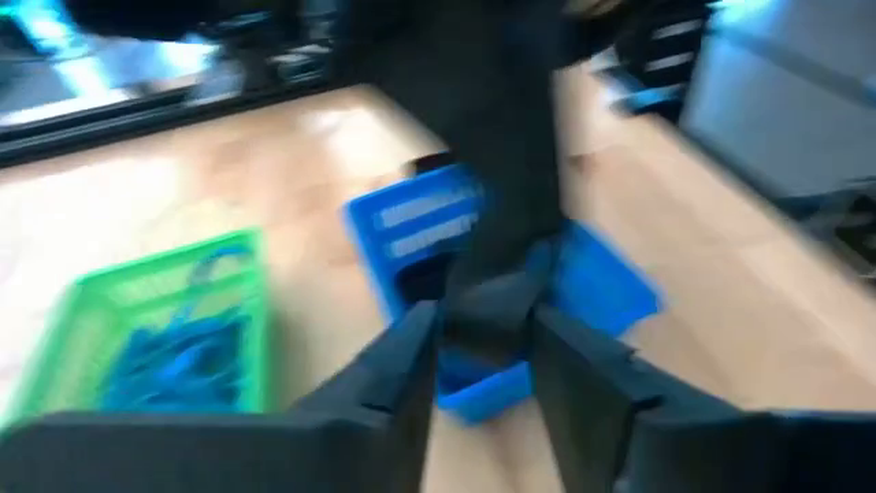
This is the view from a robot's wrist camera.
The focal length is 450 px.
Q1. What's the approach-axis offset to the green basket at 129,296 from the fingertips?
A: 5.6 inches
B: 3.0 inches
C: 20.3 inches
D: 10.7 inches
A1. A

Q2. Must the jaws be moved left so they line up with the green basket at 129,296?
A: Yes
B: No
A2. A

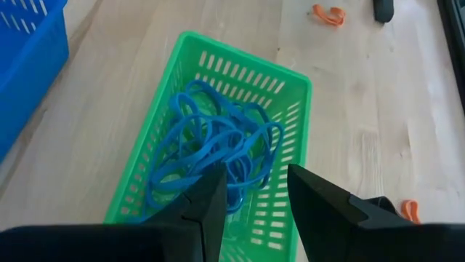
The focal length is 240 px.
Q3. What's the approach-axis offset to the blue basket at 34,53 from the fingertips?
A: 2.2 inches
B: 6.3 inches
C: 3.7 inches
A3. A

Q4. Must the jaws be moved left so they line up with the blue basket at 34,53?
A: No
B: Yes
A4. B

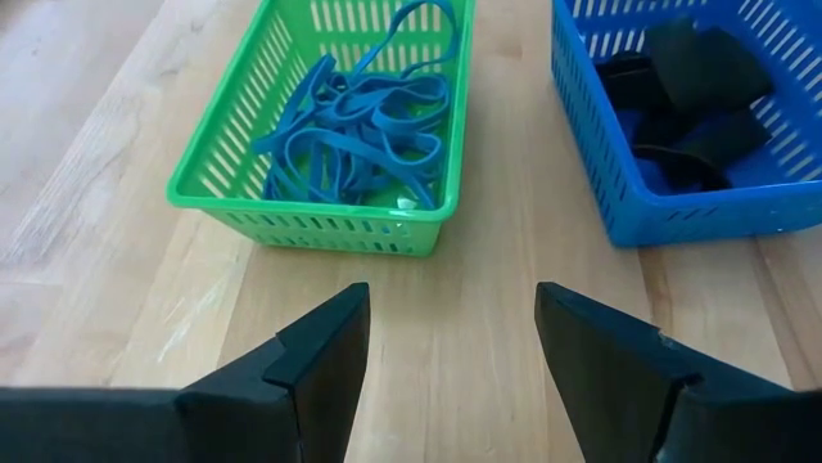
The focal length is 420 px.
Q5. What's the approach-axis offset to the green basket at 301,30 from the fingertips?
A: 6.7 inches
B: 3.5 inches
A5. A

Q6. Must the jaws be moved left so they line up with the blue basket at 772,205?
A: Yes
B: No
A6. B

